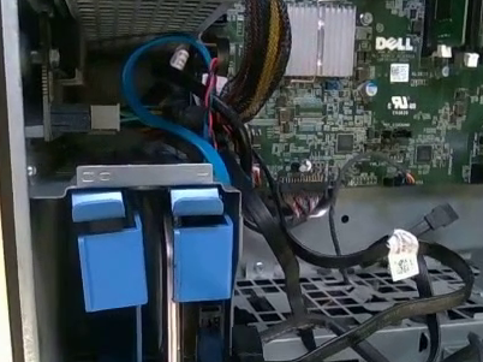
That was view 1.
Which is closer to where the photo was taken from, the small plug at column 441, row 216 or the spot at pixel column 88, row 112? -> spot at pixel column 88, row 112
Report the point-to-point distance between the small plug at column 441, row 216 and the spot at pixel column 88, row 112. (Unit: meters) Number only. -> 0.264
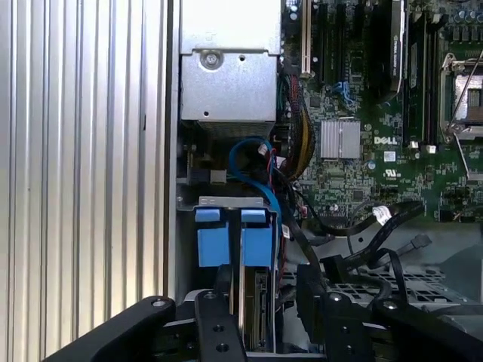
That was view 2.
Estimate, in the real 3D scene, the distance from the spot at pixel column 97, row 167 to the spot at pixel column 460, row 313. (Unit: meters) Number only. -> 0.388
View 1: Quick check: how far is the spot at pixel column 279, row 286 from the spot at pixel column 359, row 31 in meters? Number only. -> 0.168
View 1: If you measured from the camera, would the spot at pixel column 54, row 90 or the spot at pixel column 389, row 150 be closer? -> spot at pixel column 54, row 90
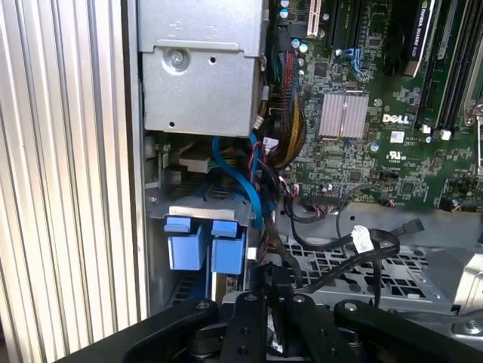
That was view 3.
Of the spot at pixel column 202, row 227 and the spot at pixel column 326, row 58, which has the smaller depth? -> spot at pixel column 202, row 227
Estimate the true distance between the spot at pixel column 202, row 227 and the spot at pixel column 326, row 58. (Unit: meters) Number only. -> 0.202
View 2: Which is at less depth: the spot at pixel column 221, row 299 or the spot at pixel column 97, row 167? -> spot at pixel column 221, row 299
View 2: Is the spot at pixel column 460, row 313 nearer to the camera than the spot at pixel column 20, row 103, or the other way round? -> spot at pixel column 460, row 313
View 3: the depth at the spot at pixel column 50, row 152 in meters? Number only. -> 0.361
